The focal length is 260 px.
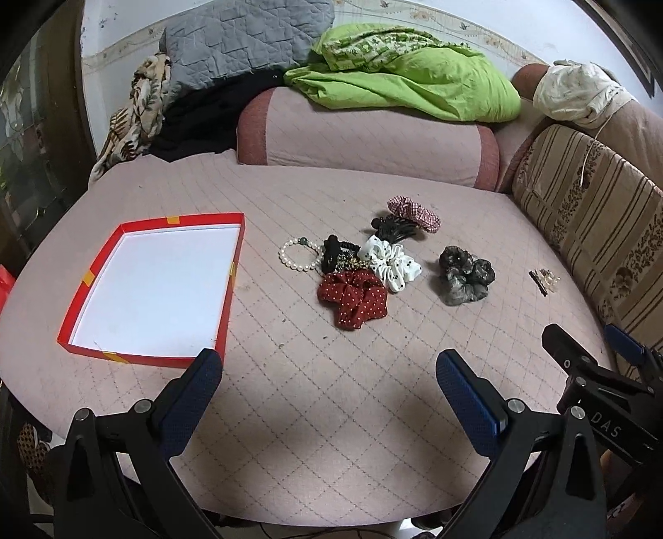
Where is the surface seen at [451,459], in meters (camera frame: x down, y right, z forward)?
(0.187, 0.125, 0.191)

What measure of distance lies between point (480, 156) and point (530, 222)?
247 millimetres

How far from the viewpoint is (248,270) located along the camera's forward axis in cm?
35.0

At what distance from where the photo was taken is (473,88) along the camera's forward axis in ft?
1.587

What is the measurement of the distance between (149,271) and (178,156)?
1.561ft

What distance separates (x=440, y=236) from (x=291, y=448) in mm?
426

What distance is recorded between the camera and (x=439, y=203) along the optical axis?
54.1 cm

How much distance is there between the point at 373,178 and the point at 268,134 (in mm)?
304

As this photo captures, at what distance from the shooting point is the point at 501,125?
1.921 ft

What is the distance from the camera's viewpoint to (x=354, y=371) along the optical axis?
260mm

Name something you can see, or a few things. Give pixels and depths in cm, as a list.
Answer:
- red-rimmed box lid (228, 285): 30.2 cm
- quilted sofa seat (332, 436): 21.0 cm

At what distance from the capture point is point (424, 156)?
0.618 metres

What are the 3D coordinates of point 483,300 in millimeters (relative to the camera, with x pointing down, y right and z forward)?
(37, 241, 346)

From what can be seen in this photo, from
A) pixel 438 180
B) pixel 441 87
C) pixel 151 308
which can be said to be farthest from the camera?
pixel 438 180

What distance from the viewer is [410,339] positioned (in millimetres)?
295

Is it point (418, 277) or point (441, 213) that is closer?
point (418, 277)

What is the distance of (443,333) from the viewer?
0.303 m

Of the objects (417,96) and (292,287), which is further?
(417,96)
